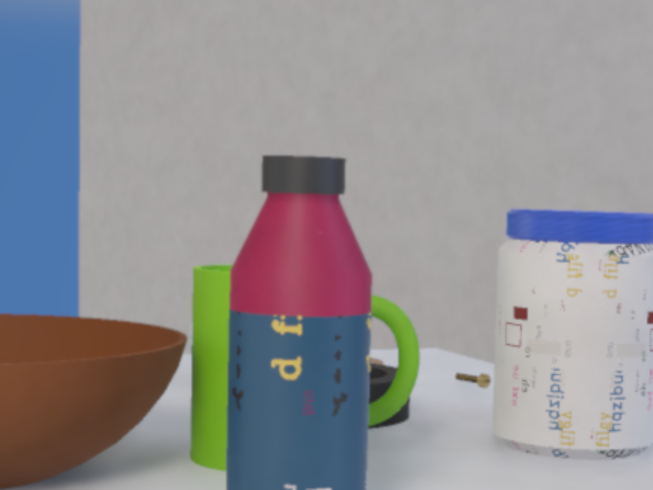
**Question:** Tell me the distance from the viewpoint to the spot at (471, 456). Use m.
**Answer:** around 0.600 m

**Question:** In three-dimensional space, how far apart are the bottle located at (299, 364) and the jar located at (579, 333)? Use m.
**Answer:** around 0.200 m

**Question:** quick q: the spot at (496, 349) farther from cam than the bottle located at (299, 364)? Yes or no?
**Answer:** yes

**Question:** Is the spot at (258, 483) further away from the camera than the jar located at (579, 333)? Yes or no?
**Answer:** no

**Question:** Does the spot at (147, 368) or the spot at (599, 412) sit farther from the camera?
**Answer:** the spot at (599, 412)

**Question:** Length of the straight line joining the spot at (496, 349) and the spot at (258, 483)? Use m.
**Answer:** around 0.218 m

